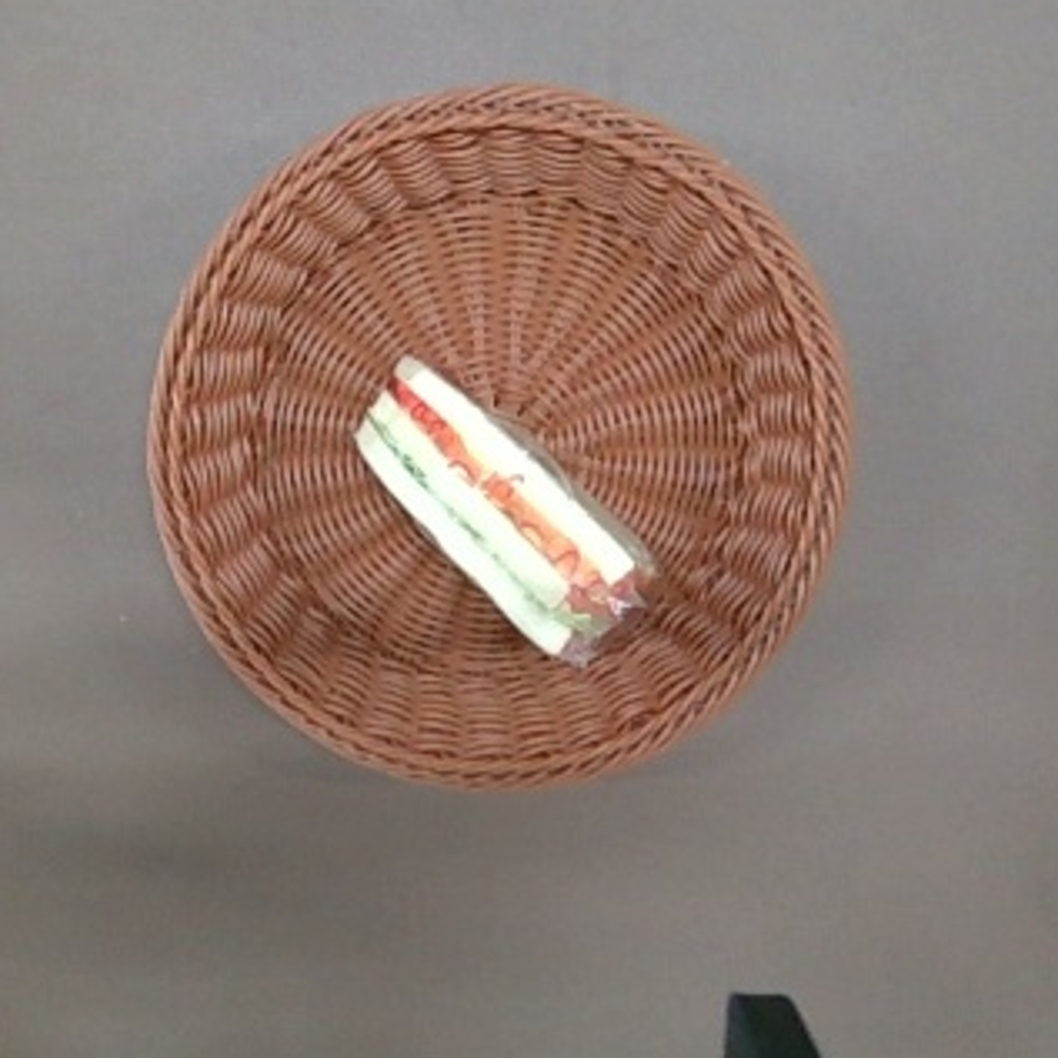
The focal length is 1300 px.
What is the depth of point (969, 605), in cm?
61.0
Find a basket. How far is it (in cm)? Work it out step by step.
Location: (278, 615)
Endpoints: (148, 435), (849, 435)
Apparent span = 849 - 148 = 701 px
True span ≈ 29.1 cm
Depth = focal length · true span / apparent span = 1300 · 29.1 / 701 = 54.0 cm
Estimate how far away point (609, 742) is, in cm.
57.3
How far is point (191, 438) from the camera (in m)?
0.549
